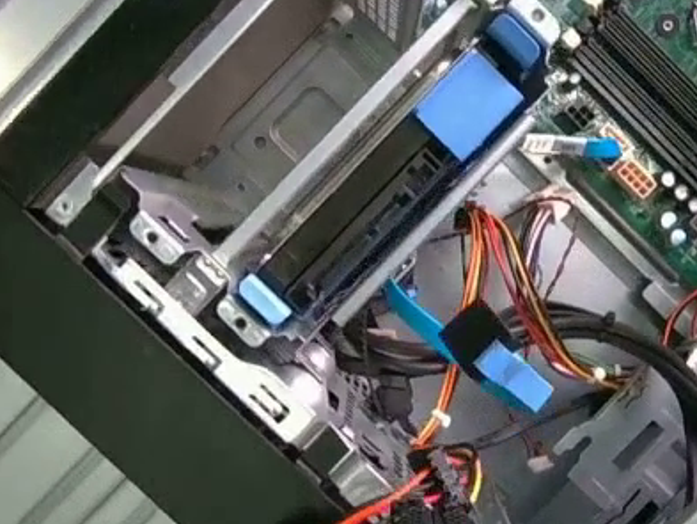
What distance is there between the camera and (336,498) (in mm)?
198

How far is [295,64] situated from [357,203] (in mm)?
171

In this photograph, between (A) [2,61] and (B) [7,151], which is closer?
(B) [7,151]

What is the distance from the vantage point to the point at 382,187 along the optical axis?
0.209 metres

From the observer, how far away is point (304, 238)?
0.691 feet

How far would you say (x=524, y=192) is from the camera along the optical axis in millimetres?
351

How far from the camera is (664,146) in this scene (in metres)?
0.332

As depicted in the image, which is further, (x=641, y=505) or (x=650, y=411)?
(x=641, y=505)

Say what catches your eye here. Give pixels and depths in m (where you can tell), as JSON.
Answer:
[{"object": "disk", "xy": [258, 299], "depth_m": 0.203}, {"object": "blue data cable", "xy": [497, 359]}]

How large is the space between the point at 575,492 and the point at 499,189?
0.153 meters

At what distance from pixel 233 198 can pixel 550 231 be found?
0.530 feet

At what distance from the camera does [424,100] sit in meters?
0.203

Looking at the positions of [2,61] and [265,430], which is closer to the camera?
[265,430]

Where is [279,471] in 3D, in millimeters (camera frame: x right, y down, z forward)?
(-19, 58, 195)

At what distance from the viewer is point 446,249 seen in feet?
1.167

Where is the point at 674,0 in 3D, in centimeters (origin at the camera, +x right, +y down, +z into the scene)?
(16.0, -12.8, 33.3)

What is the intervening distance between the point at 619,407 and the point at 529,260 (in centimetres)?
7.7

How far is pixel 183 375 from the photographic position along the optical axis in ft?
0.638
